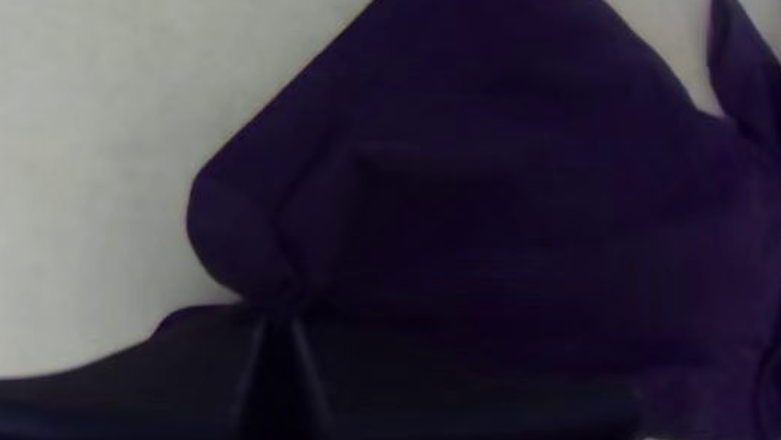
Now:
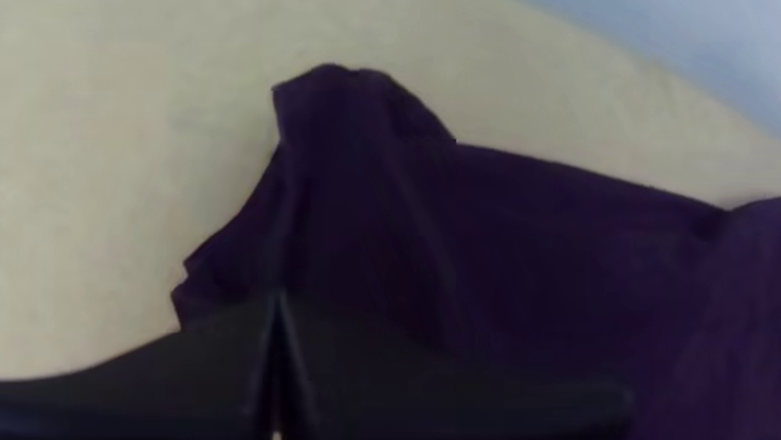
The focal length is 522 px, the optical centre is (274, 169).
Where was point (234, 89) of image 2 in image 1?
out of view
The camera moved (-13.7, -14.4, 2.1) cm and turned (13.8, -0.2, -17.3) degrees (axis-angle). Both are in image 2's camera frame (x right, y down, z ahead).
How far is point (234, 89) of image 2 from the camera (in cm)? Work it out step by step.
Match in image 1: out of view, so can't triangulate
Estimated depth: about 22.6 cm
